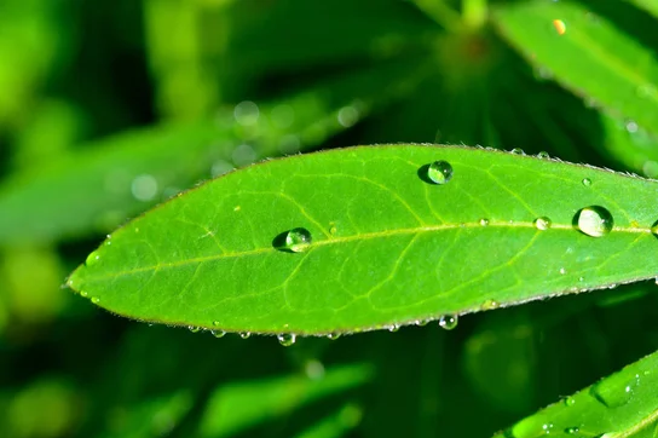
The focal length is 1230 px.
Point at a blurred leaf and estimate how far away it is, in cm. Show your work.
Pixel: (272, 398)
Edges: (202, 420), (370, 369)
Apparent size = sqrt((370 - 202)^2 + (420 - 369)^2) = 176 px
True size ≈ 1.7 cm
Distance = focal length * true size / apparent size = 1230 * 1.7 / 176 = 11.9 cm
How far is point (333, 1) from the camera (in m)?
0.138
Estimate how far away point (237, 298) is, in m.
0.083
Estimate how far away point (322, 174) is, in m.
0.085
